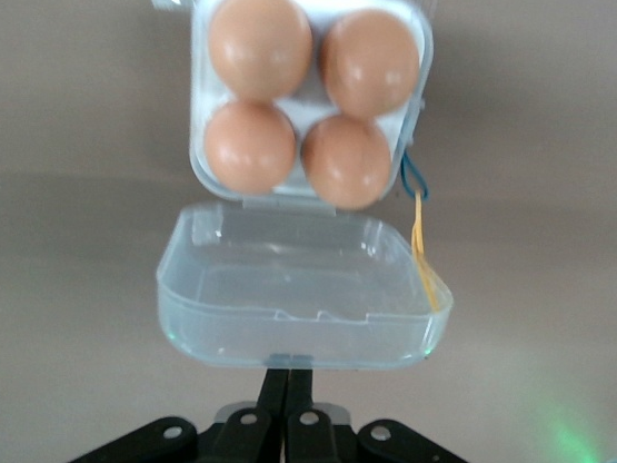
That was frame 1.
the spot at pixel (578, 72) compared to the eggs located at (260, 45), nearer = the eggs located at (260, 45)
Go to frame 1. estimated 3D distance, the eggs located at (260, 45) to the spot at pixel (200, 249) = 107 millimeters
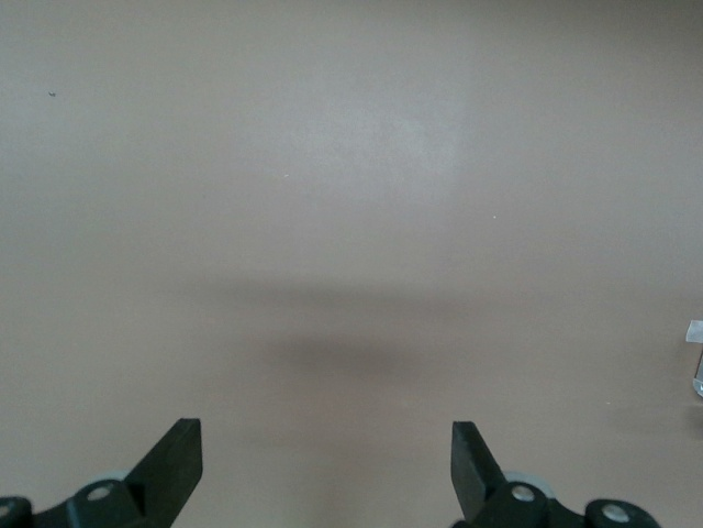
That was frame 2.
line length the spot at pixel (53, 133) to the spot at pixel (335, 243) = 387 millimeters
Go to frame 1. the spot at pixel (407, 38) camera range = 185 millimeters
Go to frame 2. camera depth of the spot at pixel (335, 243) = 556 millimeters
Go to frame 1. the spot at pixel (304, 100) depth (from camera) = 201 millimeters
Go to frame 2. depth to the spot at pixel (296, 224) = 553 millimeters
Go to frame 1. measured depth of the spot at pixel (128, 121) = 219 millimeters
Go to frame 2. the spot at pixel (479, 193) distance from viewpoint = 545 millimeters
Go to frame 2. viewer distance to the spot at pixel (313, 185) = 546 millimeters
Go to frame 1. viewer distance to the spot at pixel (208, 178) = 226 millimeters
